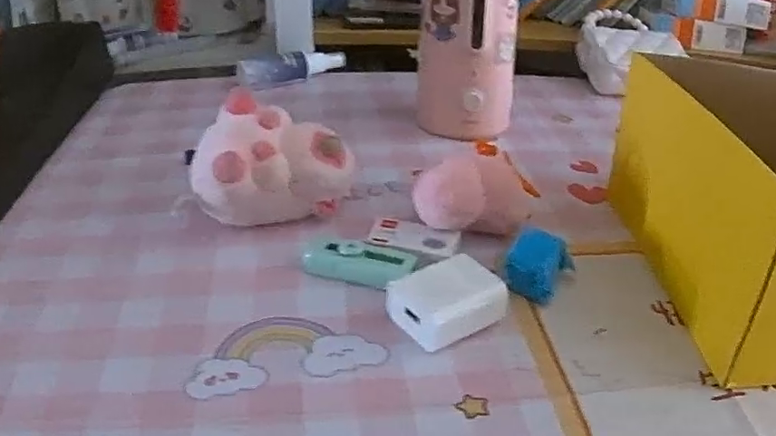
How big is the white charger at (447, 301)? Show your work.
True size ~ 6.1 cm
Edges: (396, 324), (499, 278)
Size in the image = sqrt((499 - 396)**2 + (324 - 278)**2) = 113 px
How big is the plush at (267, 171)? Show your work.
True size ~ 10.1 cm
Edges: (200, 140), (337, 205)
Size in the image = sqrt((337 - 200)**2 + (205 - 140)**2) = 152 px
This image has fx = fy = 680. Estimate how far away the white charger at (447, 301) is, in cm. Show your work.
Distance from the camera = focal length * true size / size in the image = 680 * 6.1 / 113 = 36.7 cm
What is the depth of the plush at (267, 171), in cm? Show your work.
Distance from the camera = focal length * true size / size in the image = 680 * 10.1 / 152 = 45.2 cm
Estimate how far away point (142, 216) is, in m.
0.474
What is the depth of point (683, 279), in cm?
37.5
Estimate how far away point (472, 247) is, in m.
0.441
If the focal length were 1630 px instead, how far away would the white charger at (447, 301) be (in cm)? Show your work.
Distance from the camera = focal length * true size / size in the image = 1630 * 6.1 / 113 = 88.0 cm
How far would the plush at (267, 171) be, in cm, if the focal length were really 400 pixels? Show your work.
Distance from the camera = focal length * true size / size in the image = 400 * 10.1 / 152 = 26.6 cm
